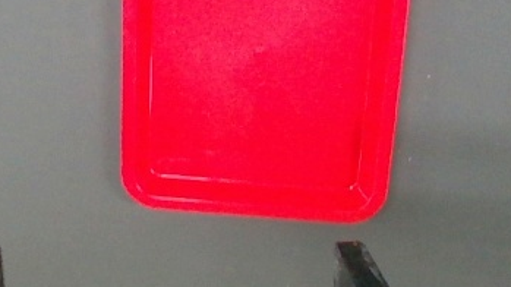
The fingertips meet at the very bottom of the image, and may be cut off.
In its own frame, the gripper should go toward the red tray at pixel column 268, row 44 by 71 mm right and 49 mm up.
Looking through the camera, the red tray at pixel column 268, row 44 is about 559 mm away.
